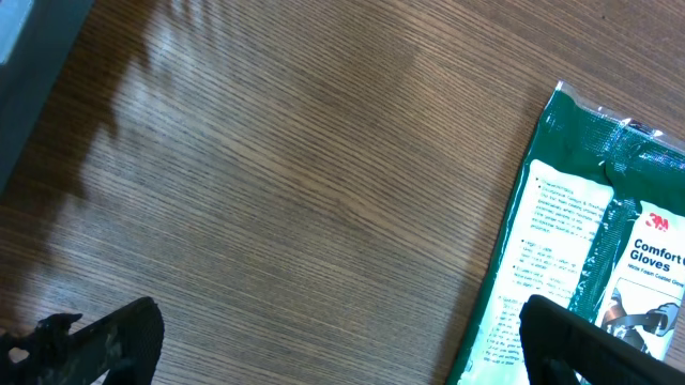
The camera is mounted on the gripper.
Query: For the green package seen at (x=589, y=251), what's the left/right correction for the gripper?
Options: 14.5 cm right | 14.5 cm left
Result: 14.5 cm right
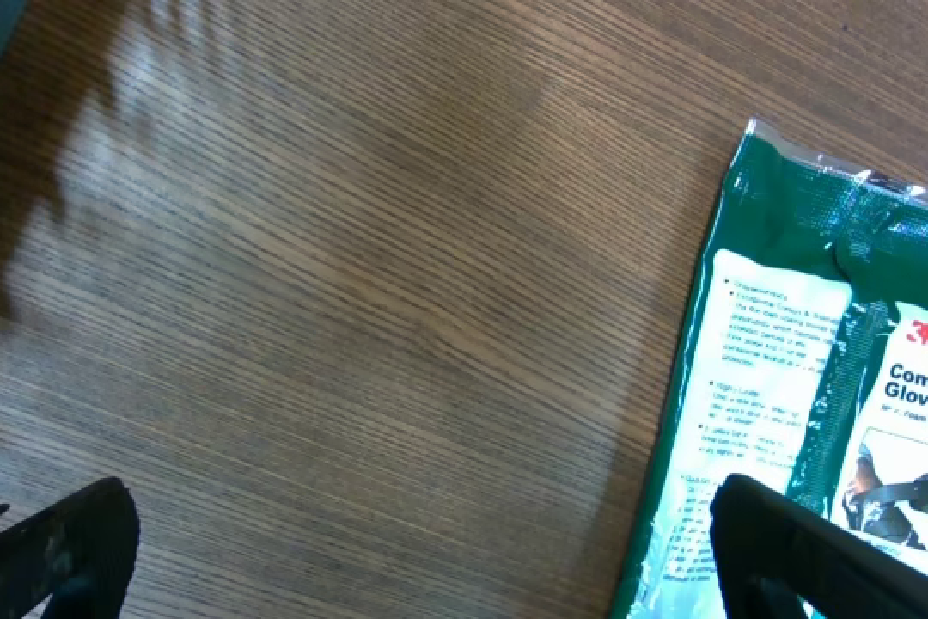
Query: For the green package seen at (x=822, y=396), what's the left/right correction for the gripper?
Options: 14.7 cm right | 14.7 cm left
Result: 14.7 cm right
